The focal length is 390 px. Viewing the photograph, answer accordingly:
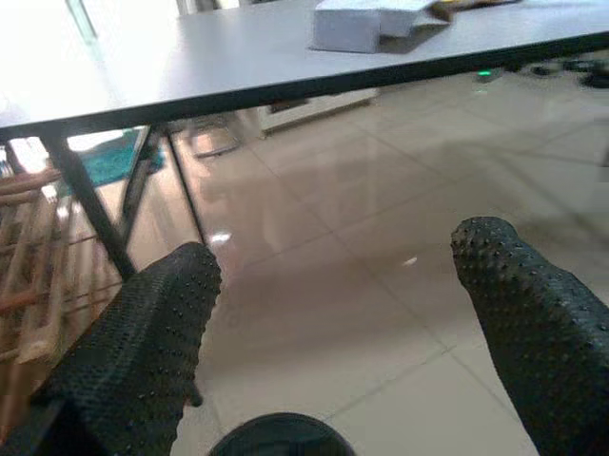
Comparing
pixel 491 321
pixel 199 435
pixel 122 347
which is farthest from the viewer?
pixel 199 435

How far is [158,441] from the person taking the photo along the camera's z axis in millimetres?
64

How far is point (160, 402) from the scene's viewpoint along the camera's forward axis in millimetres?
65

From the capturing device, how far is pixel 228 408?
2.607 feet

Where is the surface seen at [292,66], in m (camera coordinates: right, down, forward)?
(-0.018, -0.199, 0.465)

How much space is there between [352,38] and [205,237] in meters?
0.845

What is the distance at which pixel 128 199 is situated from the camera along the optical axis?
2.152ft

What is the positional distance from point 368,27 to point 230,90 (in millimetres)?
186

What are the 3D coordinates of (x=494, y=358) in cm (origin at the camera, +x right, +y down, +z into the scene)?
(3.9, 2.7, 8.1)

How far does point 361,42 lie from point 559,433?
0.491 m

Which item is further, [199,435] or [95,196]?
[199,435]

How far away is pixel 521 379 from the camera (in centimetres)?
7.1

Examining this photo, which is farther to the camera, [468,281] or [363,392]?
[363,392]

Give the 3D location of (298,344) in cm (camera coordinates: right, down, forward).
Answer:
(-2.1, 25.9, 87.8)

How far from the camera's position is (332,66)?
0.450 meters

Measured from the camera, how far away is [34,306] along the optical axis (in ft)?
1.727

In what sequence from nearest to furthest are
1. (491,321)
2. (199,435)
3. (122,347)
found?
(122,347) → (491,321) → (199,435)

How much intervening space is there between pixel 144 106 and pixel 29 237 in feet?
1.370

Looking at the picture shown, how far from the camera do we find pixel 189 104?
43.0 centimetres

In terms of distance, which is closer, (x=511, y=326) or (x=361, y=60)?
(x=511, y=326)

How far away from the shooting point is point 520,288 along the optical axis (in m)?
0.073

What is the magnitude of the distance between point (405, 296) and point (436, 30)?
0.612 m

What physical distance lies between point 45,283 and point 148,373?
61.4 centimetres
